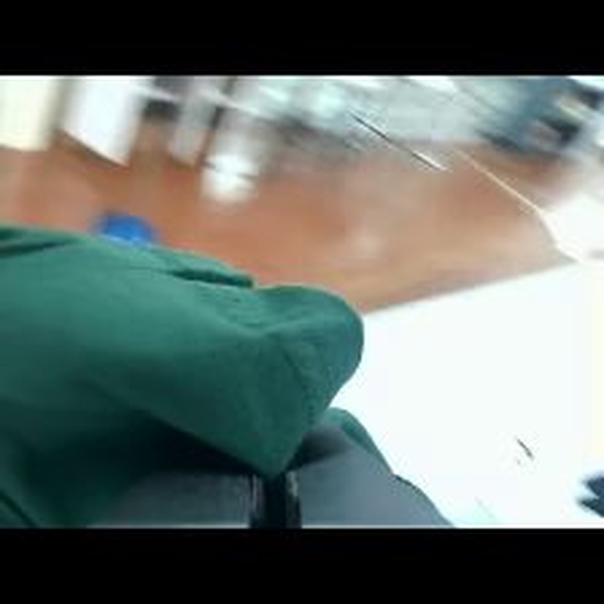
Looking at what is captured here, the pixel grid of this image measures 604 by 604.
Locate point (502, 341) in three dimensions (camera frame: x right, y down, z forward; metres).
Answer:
(0.475, 0.061, 1.389)

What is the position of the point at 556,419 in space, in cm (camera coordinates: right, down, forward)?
(51.3, 19.9, 120.6)

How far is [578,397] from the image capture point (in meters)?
1.301

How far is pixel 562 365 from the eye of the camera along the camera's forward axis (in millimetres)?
1391

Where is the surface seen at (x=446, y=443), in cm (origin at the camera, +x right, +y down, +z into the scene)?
(25.9, 20.6, 101.8)

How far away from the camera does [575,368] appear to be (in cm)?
140.5

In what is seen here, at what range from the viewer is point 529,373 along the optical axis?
1.310 meters

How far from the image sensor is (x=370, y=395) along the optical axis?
3.416 feet

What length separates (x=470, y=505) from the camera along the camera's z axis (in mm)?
925

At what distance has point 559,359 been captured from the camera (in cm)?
141.0

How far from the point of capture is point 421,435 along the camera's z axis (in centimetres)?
101.0

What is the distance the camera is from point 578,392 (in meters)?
1.321
